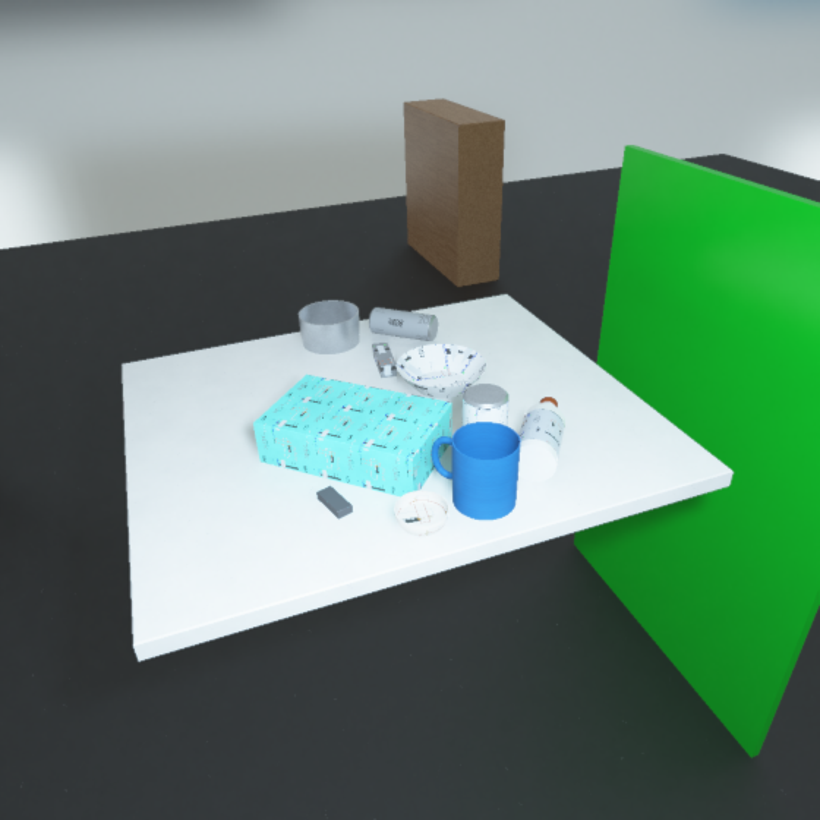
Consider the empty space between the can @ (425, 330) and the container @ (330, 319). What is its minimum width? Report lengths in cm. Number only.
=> 1.9
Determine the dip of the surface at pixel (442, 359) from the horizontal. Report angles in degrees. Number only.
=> 51
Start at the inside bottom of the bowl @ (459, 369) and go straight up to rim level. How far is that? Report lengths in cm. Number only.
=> 4.0
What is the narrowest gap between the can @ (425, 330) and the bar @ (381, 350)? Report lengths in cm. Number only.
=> 5.4
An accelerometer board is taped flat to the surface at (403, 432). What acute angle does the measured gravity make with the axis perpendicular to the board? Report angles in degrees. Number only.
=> 0
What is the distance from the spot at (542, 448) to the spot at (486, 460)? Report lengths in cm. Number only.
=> 12.4
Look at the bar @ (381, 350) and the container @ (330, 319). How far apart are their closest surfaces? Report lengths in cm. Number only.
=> 5.0
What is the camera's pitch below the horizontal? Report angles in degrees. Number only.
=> 32
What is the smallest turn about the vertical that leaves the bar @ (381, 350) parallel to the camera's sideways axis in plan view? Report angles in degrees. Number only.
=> 78
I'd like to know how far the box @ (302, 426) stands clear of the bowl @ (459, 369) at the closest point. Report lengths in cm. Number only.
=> 7.9
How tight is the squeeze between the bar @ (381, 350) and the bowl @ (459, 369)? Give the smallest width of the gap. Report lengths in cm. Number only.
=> 1.9
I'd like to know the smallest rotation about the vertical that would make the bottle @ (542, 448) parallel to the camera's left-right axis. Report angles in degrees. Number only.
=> 73
